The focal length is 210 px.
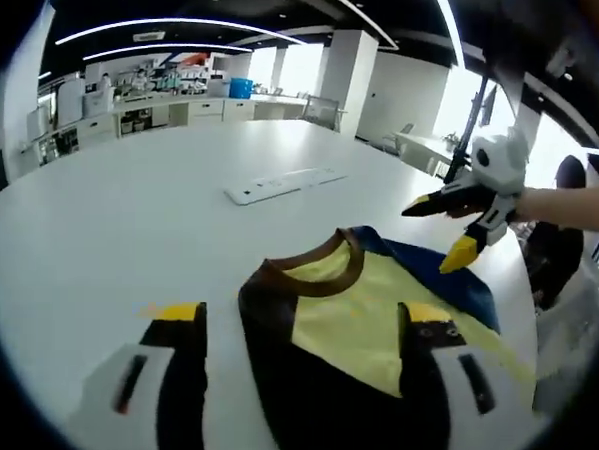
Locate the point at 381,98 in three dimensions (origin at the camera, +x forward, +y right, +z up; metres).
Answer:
(4.217, 2.011, 3.077)

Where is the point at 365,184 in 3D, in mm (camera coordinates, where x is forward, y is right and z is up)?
(475, 155, 95)

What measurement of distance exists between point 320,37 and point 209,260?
6308mm

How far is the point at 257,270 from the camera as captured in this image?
211 mm

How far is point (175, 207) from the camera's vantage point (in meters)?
0.278

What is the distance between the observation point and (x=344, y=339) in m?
0.168

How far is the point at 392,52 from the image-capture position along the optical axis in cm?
349.5

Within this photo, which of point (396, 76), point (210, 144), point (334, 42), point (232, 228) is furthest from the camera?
point (396, 76)

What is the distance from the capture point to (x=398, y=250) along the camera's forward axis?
0.278m

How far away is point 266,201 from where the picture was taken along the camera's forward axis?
1.105ft

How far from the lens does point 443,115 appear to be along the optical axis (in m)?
3.434

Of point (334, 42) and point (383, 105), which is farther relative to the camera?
point (383, 105)

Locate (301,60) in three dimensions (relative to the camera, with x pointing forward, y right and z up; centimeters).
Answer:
(467.6, 4.9, 466.1)

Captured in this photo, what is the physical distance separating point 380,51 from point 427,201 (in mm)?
5784

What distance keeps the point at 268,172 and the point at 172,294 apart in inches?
12.45

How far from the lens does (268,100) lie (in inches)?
94.74

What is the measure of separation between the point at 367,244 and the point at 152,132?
773mm

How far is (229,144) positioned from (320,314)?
51.5cm

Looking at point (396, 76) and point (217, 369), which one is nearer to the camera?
point (217, 369)

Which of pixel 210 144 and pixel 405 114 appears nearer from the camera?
pixel 210 144

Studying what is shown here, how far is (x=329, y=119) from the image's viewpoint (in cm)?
260.5

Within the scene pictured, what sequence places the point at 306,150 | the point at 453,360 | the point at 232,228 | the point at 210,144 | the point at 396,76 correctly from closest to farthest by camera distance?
the point at 453,360
the point at 232,228
the point at 210,144
the point at 306,150
the point at 396,76

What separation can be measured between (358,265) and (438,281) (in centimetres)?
11.5
